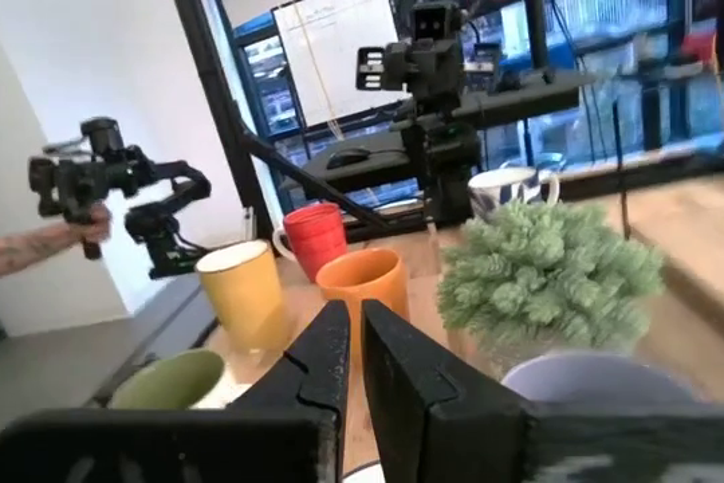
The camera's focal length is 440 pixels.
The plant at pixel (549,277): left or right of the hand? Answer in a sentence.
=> The plant at pixel (549,277) lies to the gripper's right.
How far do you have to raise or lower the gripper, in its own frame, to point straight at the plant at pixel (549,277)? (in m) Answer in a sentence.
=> The up/down offset of the plant at pixel (549,277) from the tool axis, in the gripper's frame, is 0.072 meters down.
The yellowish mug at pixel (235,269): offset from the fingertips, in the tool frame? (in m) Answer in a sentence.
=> The hand-frame displacement from the fingertips to the yellowish mug at pixel (235,269) is 0.097 meters to the left, 0.141 meters down and 0.344 meters forward.
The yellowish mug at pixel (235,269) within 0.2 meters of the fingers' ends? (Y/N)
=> N
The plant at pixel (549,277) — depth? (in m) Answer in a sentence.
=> Seen from the camera, the plant at pixel (549,277) lies at a depth of 0.299 meters.
